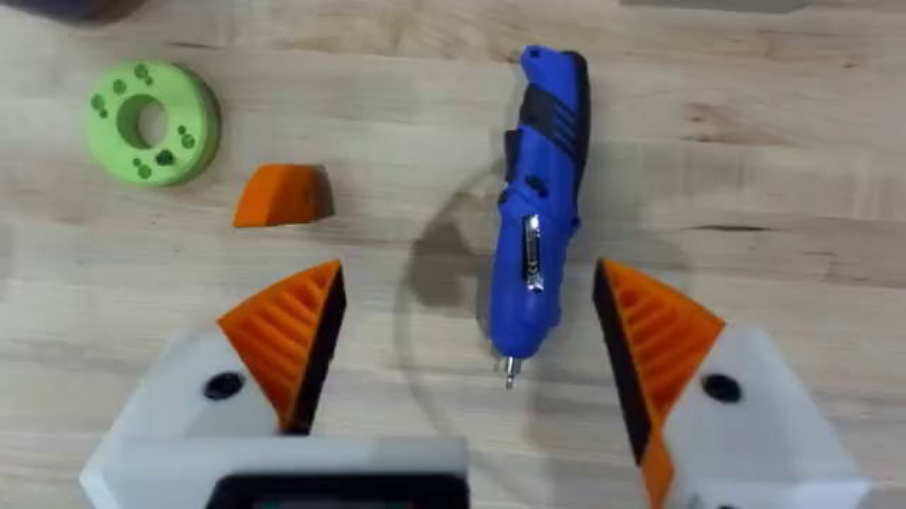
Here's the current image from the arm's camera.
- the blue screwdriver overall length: 19.7 centimeters
